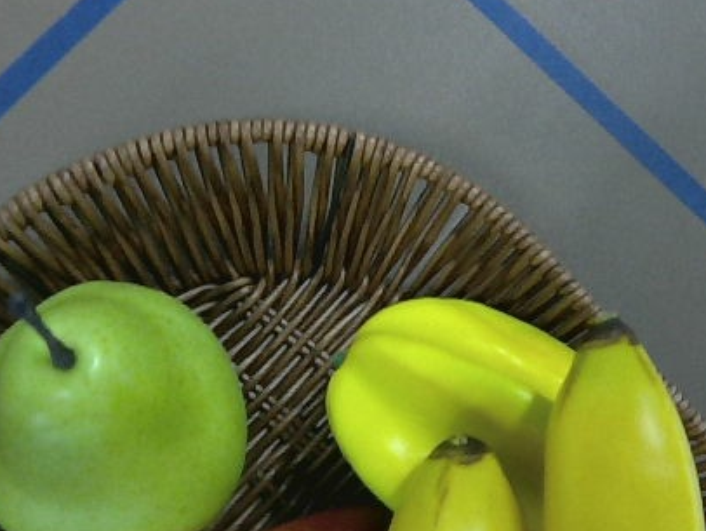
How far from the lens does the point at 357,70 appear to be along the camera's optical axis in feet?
0.95

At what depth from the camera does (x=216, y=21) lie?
11.31 inches

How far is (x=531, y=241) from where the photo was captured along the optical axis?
0.24 meters

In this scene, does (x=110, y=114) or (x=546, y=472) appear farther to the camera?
(x=110, y=114)

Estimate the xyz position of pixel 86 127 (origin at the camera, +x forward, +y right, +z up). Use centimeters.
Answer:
(28.0, -8.9, 4.6)

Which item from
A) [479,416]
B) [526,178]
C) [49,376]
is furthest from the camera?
[526,178]

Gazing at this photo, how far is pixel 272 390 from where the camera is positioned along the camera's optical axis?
0.27 metres

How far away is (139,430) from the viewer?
192mm

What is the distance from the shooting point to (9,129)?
0.28 m

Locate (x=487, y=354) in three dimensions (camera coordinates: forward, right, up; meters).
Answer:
(0.217, 0.037, -0.024)

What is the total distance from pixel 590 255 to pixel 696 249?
4.3 centimetres

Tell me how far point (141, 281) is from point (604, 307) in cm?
16.2

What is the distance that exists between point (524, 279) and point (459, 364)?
0.05m

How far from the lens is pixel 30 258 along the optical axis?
24.5 centimetres

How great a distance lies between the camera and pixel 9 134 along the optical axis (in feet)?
0.91

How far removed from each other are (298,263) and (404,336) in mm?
61

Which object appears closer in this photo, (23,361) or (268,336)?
(23,361)

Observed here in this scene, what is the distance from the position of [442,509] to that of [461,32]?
7.17 inches

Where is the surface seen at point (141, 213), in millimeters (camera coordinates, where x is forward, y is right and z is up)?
(251, -64, 16)

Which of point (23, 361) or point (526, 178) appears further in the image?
point (526, 178)

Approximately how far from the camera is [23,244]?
23.9 centimetres

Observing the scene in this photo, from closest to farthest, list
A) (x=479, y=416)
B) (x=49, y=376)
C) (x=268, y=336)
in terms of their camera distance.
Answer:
(x=49, y=376)
(x=479, y=416)
(x=268, y=336)

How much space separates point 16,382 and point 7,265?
6.8 cm
